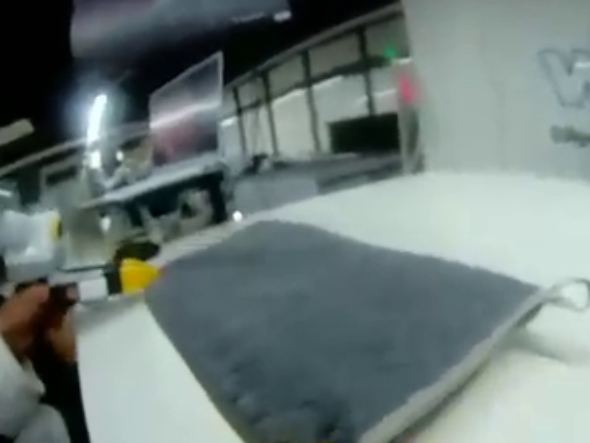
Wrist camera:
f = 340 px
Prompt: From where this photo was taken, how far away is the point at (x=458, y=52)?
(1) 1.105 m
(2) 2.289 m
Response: 2

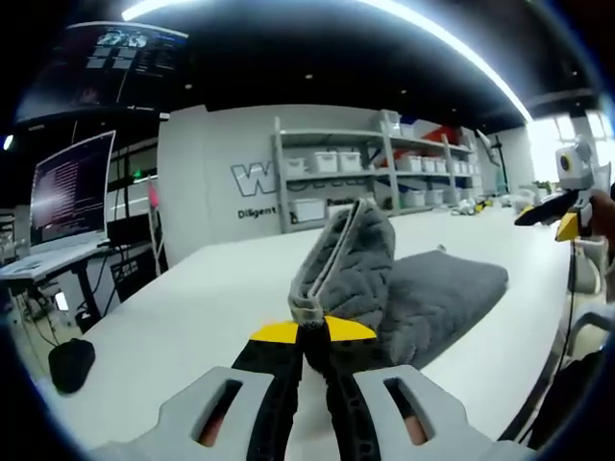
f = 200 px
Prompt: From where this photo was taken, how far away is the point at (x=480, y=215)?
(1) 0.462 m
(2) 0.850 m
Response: 2

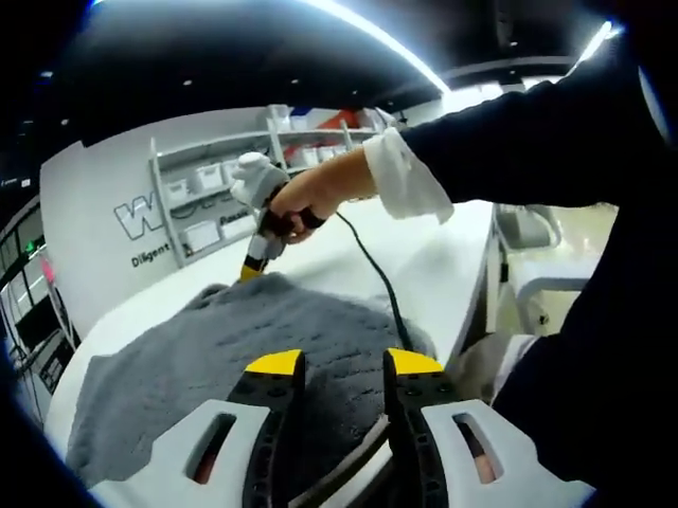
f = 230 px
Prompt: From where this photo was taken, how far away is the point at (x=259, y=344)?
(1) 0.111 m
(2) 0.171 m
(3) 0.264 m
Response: 2

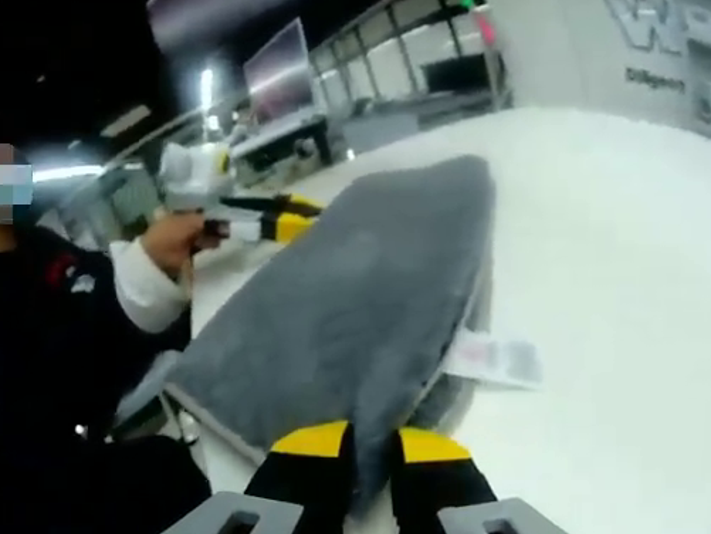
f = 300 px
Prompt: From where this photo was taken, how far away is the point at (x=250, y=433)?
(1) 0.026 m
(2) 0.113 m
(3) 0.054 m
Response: 2

